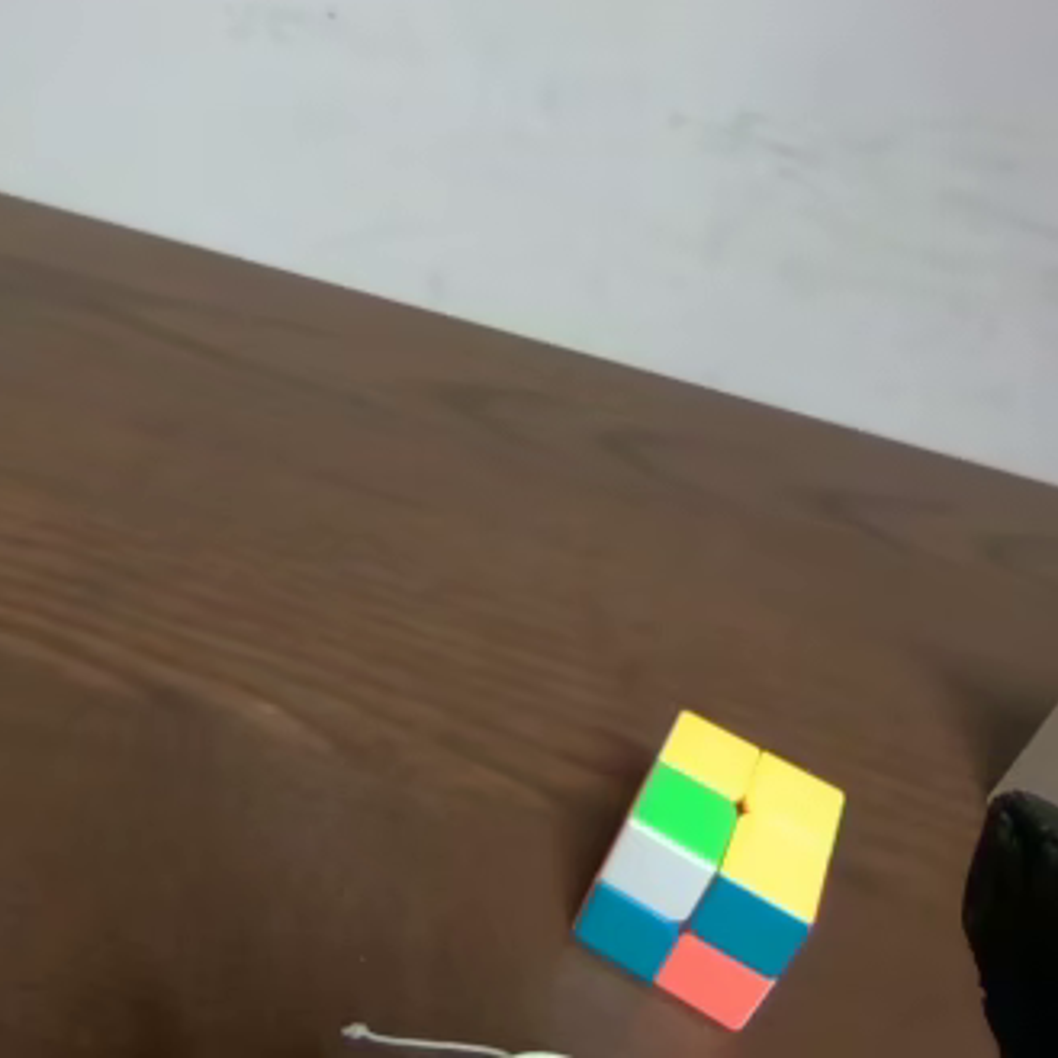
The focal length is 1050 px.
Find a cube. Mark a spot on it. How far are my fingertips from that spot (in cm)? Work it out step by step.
Where the fingertips would meet: at (444, 851), depth ~ 9.5 cm
Cube: at (699, 908), depth ~ 26.0 cm
Forward = object depth - fingertip depth = 26.0 - 9.5 = 16.5 cm
Right of the fingertips ~ 6.2 cm
Down from the fingertips ~ 7.3 cm
Straight-line distance = sqrt(forward**2 + right**2 + down**2) = sqrt(16.5**2 + 6.2**2 + 7.3**2) = 19.1 cm
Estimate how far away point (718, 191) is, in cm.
56.4
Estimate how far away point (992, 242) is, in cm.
55.8
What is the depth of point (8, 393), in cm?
44.5
